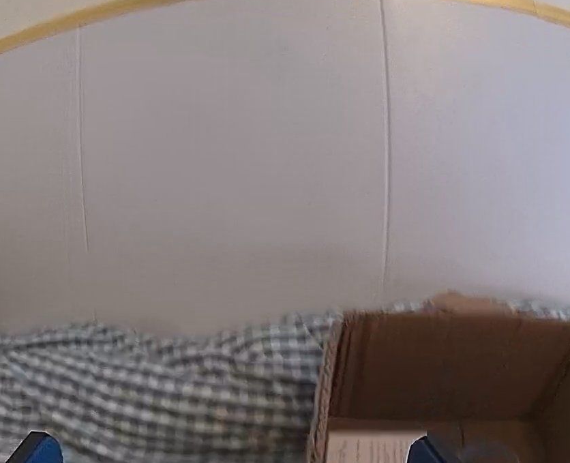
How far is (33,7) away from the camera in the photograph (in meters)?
0.492

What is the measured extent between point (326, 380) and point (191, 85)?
378 mm

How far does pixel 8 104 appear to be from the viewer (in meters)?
0.516

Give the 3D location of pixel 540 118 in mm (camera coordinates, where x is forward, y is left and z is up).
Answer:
(448, -322, 158)

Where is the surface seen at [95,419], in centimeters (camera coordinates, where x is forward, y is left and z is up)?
(38.0, 20.0, -19.4)

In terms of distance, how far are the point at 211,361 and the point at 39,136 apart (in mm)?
403

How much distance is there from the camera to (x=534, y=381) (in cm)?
36.8

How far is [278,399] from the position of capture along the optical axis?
40.2 cm

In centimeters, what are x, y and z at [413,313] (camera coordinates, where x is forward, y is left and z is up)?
(35.4, -11.4, -6.8)

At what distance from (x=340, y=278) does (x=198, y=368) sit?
200 mm

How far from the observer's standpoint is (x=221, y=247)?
1.691 ft

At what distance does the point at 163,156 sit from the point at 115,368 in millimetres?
263

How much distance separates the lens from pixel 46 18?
49.3 cm

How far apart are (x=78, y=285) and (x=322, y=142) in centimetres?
38.5

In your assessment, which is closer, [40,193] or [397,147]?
[397,147]

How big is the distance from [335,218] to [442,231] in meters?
0.130

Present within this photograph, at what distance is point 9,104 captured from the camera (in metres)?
0.515

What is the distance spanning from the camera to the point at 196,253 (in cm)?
52.0

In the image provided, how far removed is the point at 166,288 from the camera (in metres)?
0.532

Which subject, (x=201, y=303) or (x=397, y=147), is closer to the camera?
(x=397, y=147)
